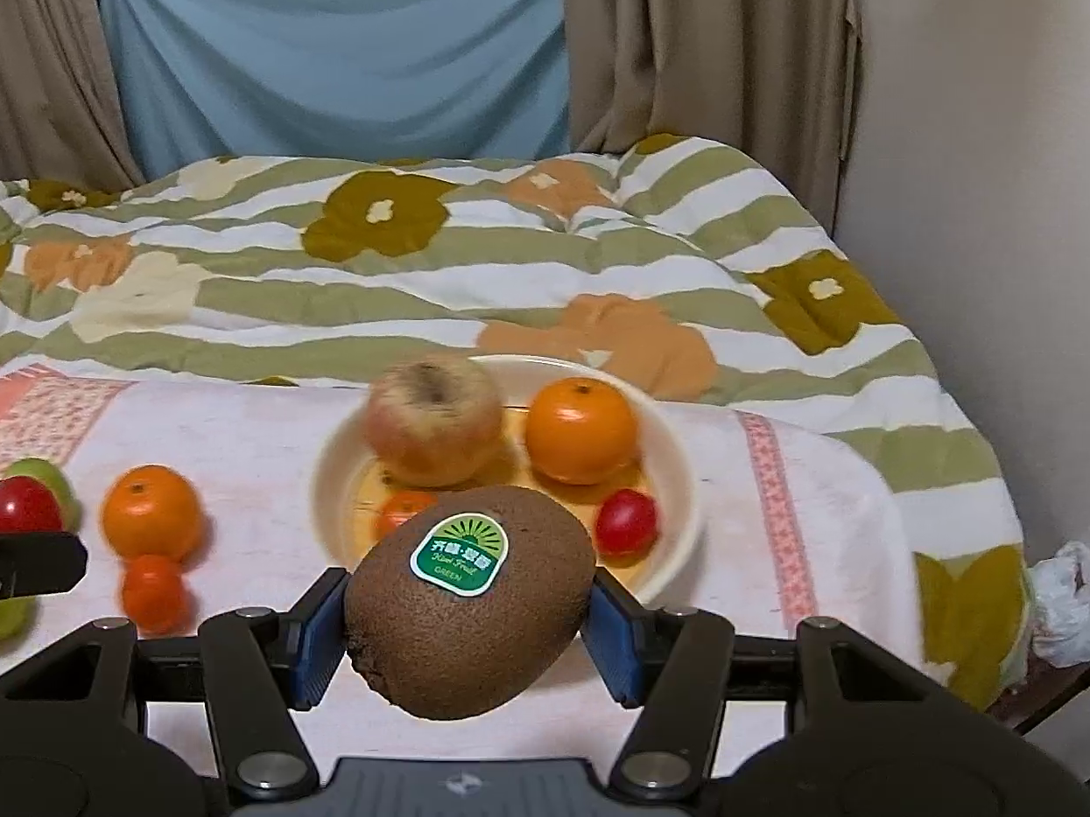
Question: If a depth cutoff kept only the closer of the brown kiwi and the apple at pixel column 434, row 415, would the brown kiwi be cut out?
Options: yes | no
Answer: no

Question: If someone wrongly assumed the apple and the brown kiwi were equally far from the camera, would they underestimate or overestimate how big the brown kiwi is compared with the apple?
Options: underestimate | overestimate
Answer: overestimate

Question: Cutting away the image from the top down, is the brown kiwi gone before the apple?
Options: yes | no
Answer: no

